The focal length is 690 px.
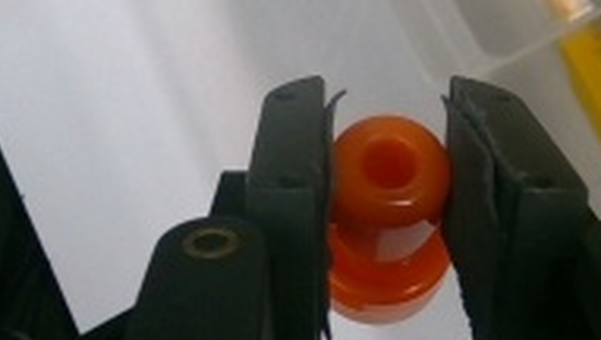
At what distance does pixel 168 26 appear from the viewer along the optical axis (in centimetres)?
36.3

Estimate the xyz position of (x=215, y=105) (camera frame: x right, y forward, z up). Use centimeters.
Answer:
(-4.4, 36.1, 3.4)

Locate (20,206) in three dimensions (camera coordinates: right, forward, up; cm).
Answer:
(-17.9, 45.0, -2.2)

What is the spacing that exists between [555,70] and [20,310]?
1.164 feet

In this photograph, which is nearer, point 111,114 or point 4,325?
point 111,114

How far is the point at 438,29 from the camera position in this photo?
0.17 metres

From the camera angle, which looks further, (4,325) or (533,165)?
(4,325)

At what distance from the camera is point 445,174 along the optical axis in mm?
95

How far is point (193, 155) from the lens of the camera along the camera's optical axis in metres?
0.36

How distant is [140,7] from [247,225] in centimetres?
31.2

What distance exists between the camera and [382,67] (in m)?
0.35

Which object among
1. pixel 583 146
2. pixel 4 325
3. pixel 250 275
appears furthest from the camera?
pixel 4 325

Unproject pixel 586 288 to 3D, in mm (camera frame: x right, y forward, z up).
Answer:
(30, 71, -12)

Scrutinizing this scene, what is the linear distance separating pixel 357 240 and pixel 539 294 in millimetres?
29

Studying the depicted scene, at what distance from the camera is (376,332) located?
354 mm

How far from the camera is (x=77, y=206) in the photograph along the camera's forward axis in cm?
36.5

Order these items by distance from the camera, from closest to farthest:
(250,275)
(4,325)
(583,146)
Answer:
(250,275), (583,146), (4,325)

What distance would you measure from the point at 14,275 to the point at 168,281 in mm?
417

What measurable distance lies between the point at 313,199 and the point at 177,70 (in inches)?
11.69

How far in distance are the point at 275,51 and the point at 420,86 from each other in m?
0.08

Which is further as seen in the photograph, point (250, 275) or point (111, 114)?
point (111, 114)

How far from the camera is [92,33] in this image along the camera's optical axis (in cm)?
36.6

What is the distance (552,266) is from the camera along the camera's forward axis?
0.08m
